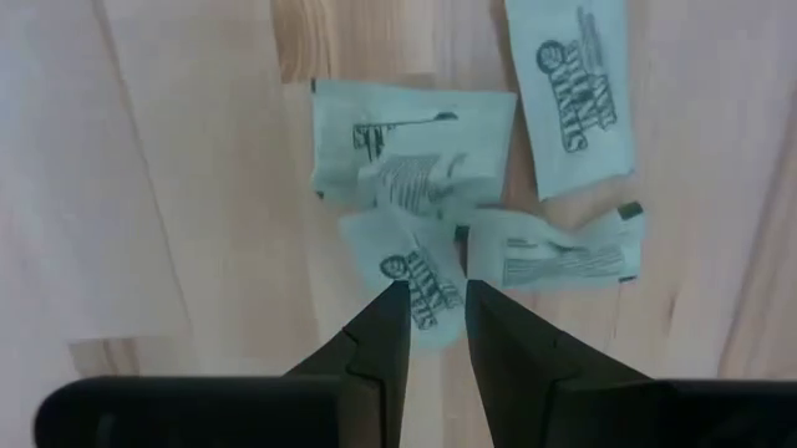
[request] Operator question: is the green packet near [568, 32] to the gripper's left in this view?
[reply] no
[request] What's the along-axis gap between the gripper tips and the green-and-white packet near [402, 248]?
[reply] That'd be 2.0 cm.
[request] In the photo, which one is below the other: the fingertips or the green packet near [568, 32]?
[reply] In the photo, the fingertips are below the green packet near [568, 32].
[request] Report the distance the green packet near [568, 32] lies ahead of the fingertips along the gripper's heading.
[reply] 3.0 cm more.
